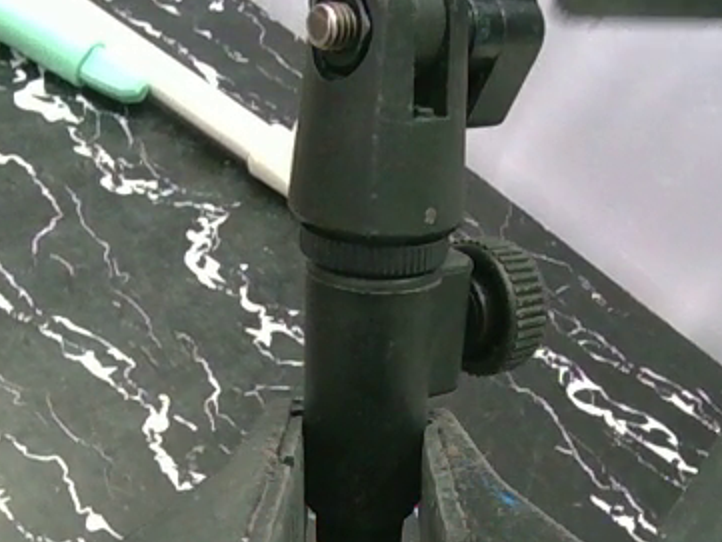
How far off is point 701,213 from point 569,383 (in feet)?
0.558

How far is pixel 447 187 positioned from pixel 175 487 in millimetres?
278

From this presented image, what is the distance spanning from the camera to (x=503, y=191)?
0.632 m

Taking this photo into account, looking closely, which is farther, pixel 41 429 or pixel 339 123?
pixel 41 429

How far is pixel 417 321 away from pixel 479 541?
0.126 feet

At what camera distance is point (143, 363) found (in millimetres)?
399

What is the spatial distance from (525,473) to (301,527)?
1.088 feet

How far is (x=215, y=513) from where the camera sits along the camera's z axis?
95 millimetres

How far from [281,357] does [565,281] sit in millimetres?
226

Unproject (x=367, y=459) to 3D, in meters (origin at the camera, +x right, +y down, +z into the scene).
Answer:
(0.001, 0.027, 0.123)

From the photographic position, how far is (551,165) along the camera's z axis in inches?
24.75

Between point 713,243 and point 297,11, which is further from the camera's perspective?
point 297,11

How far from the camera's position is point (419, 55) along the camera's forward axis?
0.359ft

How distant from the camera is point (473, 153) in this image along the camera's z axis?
648 mm

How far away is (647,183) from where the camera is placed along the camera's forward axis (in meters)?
0.592

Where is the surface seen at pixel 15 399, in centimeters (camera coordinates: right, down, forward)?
(-14.4, 5.4, 36.1)

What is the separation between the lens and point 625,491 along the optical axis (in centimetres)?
44.9

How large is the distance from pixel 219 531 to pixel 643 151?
1.803 ft

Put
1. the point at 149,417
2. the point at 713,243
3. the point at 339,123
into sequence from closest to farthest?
the point at 339,123 < the point at 149,417 < the point at 713,243

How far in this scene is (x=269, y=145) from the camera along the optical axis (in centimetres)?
51.6

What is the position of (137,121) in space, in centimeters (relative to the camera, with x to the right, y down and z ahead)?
(-13.5, -9.0, 53.3)

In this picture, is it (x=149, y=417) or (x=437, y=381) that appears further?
(x=149, y=417)

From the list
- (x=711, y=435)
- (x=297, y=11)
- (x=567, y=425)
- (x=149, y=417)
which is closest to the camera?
(x=149, y=417)
